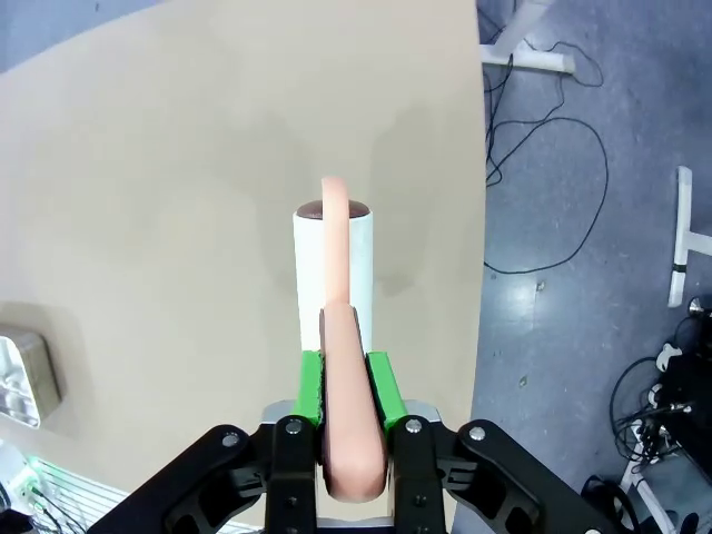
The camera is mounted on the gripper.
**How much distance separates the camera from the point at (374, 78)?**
Measured from the camera, the point at (374, 78) is 31.0 cm away.

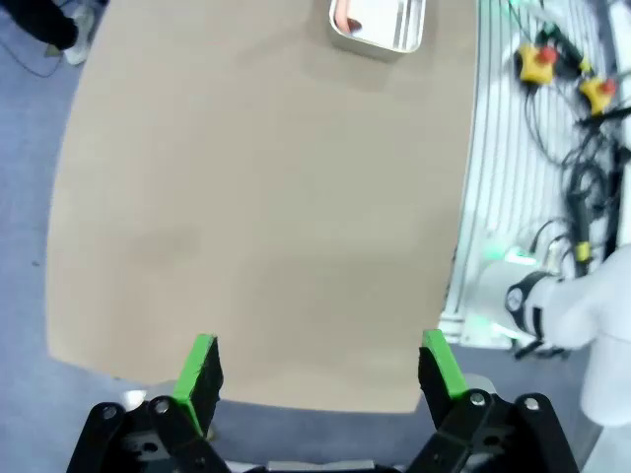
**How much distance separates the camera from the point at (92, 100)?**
Measured from the camera, the point at (92, 100) is 42.0 cm away.

